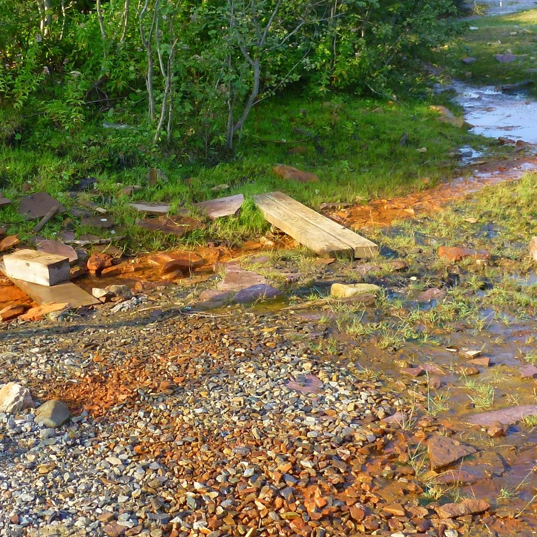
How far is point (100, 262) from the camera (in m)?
6.762
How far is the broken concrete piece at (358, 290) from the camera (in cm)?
600.0
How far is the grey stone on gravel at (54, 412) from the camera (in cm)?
396.3
